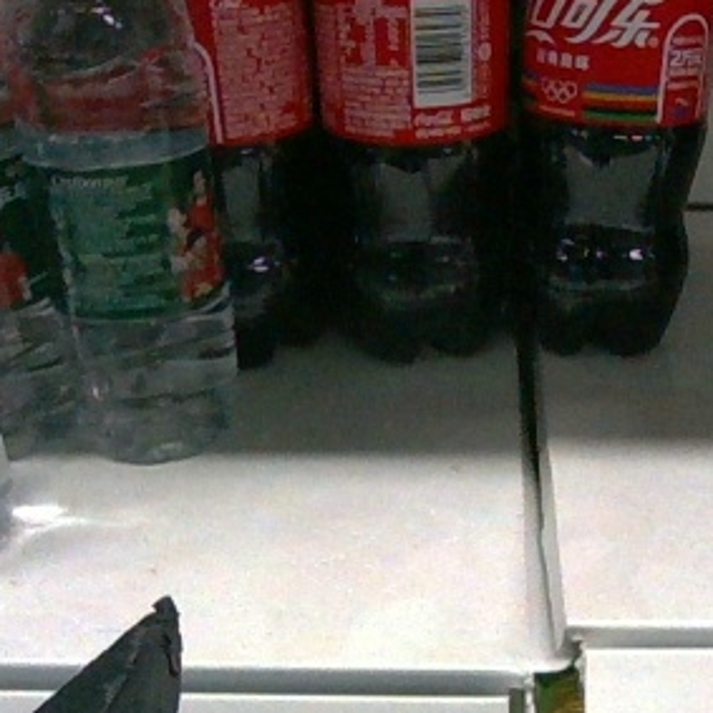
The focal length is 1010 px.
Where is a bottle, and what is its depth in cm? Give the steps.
Location: (104, 61)
Opposite edges: (23, 134), (204, 101)
Size in pixels = √((204 − 23)² + (134 − 101)²) = 184 px
Physical size ≈ 5.9 cm
Distance from the camera = focal length × physical size / size in pixels = 1010 × 5.9 / 184 = 32.4 cm
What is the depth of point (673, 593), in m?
0.309
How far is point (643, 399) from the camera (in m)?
0.419
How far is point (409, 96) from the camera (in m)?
0.388
